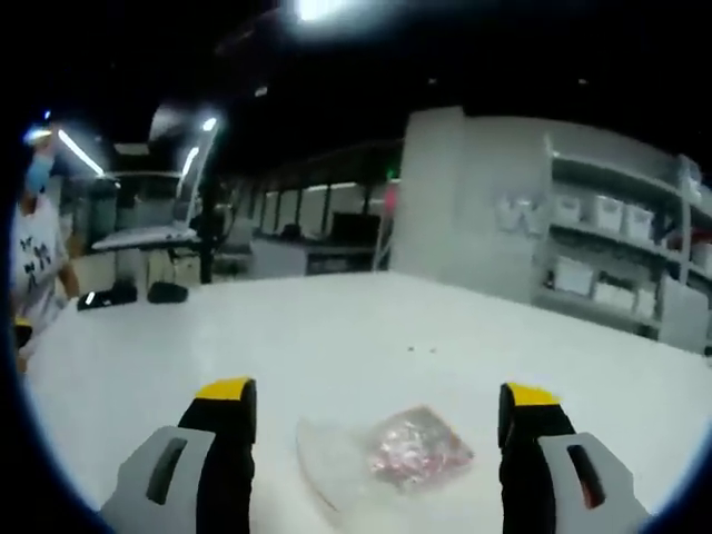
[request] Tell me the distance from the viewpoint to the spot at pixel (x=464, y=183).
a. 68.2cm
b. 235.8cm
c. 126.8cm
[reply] b. 235.8cm
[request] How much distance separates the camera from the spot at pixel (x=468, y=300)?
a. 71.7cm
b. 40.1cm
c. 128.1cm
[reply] a. 71.7cm
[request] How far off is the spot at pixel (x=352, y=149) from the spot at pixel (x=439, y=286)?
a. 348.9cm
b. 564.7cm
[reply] a. 348.9cm
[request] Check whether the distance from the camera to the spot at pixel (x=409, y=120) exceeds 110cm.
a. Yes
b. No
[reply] a. Yes
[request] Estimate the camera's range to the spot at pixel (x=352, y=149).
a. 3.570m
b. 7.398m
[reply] a. 3.570m
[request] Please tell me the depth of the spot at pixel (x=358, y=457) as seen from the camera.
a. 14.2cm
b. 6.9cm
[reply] a. 14.2cm
